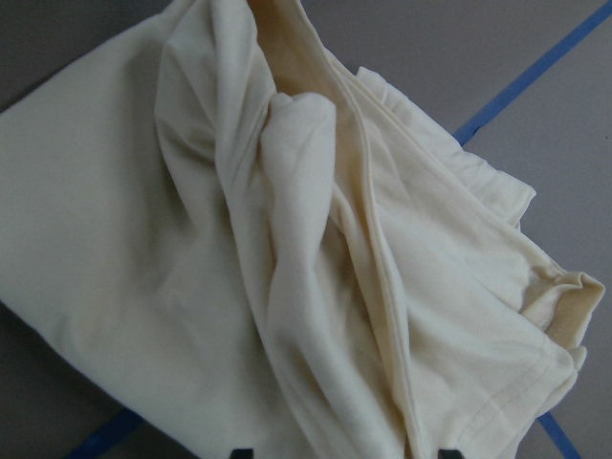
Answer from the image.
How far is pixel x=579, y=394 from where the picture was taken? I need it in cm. Roughly 28.4 cm.
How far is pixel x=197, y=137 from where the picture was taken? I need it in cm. Roughly 18.8 cm.
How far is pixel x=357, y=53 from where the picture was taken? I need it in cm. Roughly 26.0 cm.
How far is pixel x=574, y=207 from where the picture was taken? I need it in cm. Roughly 30.7 cm.
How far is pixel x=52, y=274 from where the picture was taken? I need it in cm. Roughly 17.1 cm.
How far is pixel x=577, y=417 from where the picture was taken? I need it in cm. Roughly 28.0 cm.
